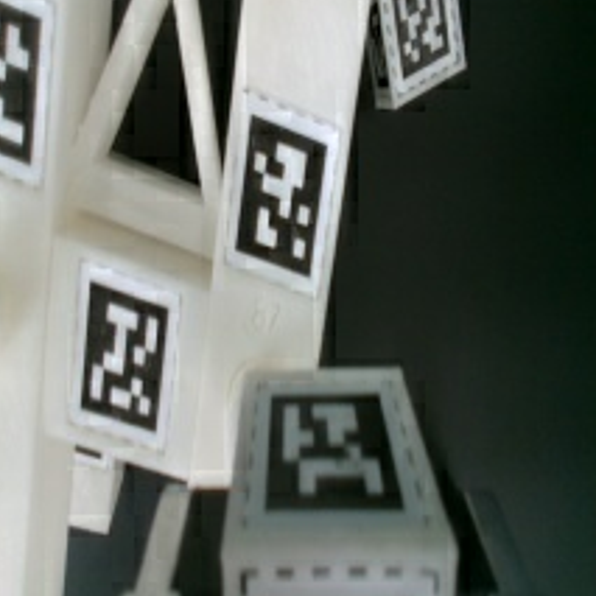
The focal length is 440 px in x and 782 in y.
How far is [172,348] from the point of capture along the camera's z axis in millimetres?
120

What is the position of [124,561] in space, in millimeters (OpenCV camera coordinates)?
(-91, 78, 234)

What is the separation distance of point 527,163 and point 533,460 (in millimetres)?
90

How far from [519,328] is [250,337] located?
168mm

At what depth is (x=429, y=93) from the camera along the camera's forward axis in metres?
0.212

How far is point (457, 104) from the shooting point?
21.3cm

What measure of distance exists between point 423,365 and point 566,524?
0.327 feet

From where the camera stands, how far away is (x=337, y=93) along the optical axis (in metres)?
0.112

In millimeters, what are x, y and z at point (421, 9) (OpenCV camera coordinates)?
(49, -65, 177)

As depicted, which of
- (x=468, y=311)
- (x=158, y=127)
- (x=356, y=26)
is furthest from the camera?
(x=468, y=311)

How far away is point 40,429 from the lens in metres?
0.123

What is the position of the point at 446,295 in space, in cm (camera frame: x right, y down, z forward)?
(7.5, -0.1, 22.5)

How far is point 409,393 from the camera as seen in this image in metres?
0.232

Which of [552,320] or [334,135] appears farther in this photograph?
[552,320]

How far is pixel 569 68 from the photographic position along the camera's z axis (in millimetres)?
214

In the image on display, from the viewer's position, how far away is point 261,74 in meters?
0.112

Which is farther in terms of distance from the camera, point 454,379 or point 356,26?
point 454,379

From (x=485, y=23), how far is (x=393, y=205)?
6.3 cm

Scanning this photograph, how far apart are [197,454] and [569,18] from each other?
0.206 meters

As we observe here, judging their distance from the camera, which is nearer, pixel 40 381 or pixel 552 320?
pixel 40 381

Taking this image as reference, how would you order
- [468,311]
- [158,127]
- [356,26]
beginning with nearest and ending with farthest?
[356,26] < [158,127] < [468,311]

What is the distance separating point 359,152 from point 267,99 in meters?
0.108

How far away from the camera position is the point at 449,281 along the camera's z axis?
0.225 meters
